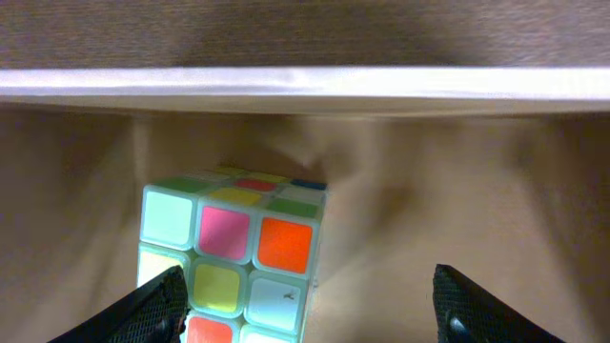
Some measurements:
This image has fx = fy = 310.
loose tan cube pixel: no loose tan cube in view
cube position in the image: x=229, y=262
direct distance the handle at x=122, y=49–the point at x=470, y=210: not in frame
